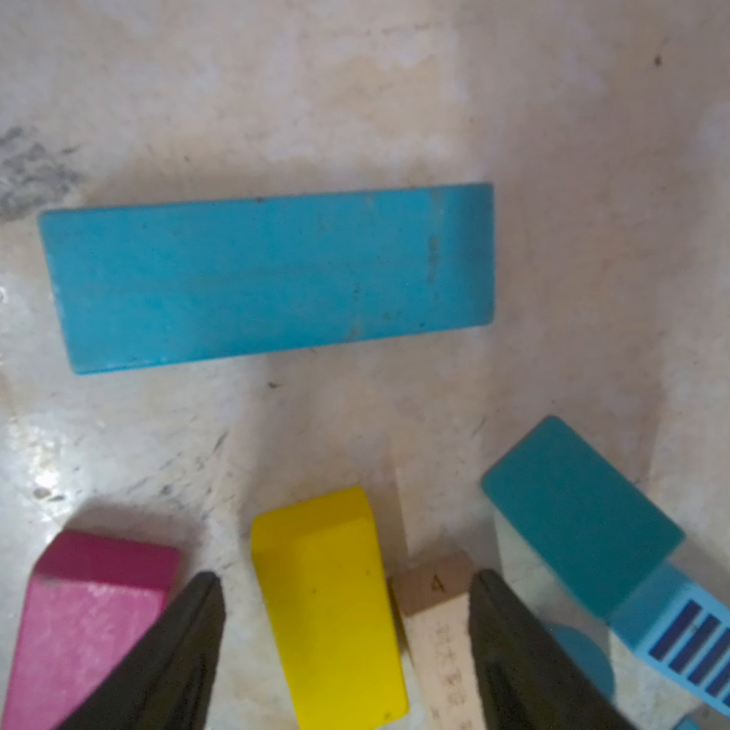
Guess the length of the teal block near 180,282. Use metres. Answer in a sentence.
The physical length of the teal block near 180,282 comes to roughly 0.089 m.
